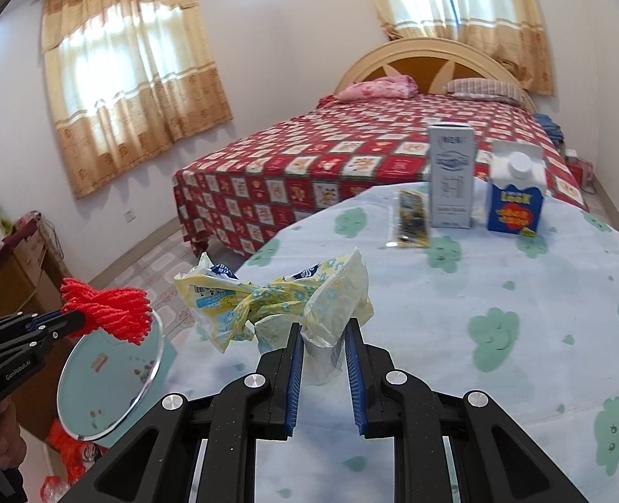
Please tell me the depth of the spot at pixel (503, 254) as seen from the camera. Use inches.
Roughly 9.7 inches from the viewpoint.
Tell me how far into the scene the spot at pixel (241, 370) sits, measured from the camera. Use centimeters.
Maybe 21.0 centimeters.
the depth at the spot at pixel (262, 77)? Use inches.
It's about 94.6 inches away.
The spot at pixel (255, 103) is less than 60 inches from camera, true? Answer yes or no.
no
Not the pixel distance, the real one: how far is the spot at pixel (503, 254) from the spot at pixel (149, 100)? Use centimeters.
I get 233.7 centimeters.
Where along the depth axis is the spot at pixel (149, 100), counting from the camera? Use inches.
Estimated at 63.4 inches.
